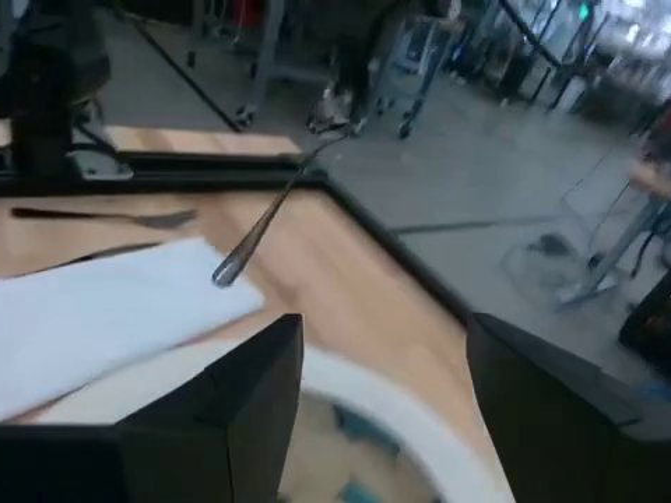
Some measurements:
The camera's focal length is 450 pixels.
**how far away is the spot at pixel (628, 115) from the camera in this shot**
It's about 4.21 m away.

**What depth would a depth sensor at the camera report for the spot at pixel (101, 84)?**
Its depth is about 0.46 m.

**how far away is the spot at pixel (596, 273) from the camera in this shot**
It's about 2.59 m away.

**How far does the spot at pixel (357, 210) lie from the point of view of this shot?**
The camera is 0.66 m from the spot at pixel (357, 210).

